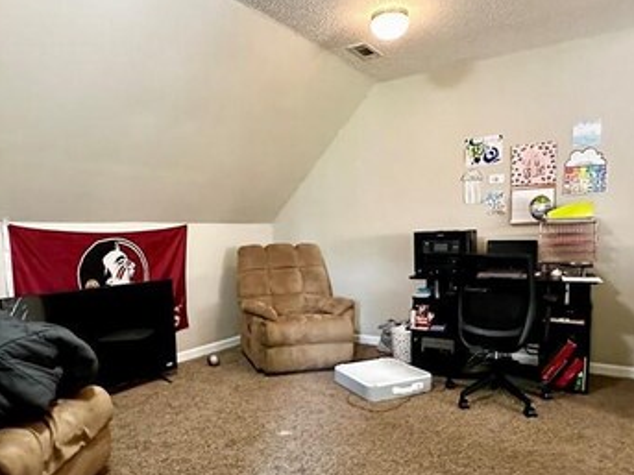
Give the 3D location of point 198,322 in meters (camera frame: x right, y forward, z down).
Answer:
(-1.09, 4.10, 0.79)

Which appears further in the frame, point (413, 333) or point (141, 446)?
point (413, 333)

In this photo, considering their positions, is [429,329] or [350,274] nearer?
[429,329]

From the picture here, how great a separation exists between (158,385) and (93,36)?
227 centimetres

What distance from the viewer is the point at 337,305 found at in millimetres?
3936

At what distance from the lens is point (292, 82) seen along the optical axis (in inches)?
144

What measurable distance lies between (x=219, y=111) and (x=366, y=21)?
1.15 m

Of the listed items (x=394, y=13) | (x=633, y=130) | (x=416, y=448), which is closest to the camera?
(x=416, y=448)

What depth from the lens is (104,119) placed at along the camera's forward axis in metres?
2.79

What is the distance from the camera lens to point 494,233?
3869 millimetres

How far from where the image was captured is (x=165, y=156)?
3359mm

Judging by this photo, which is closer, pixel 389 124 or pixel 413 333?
pixel 413 333

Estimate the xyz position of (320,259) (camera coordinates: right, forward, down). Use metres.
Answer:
(0.02, 4.30, 0.23)

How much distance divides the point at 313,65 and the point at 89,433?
116 inches

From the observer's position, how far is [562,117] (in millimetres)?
3652

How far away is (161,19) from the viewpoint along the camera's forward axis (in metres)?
2.57

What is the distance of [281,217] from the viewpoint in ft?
16.3

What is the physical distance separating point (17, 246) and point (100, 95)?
1112mm

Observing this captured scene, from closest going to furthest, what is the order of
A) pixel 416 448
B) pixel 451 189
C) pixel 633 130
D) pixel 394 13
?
pixel 416 448 < pixel 394 13 < pixel 633 130 < pixel 451 189

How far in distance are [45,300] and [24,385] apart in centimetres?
138

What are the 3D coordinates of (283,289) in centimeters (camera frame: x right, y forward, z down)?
(-31, 409, 48)

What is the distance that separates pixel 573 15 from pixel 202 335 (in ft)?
12.0

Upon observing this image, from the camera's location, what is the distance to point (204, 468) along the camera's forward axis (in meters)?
2.06
